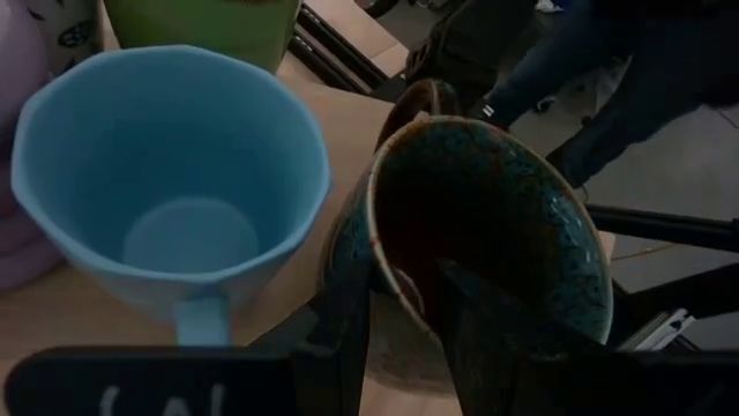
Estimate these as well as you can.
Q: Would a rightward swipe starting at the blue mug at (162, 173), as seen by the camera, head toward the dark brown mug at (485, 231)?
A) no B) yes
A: B
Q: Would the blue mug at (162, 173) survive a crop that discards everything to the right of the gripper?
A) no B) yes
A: B
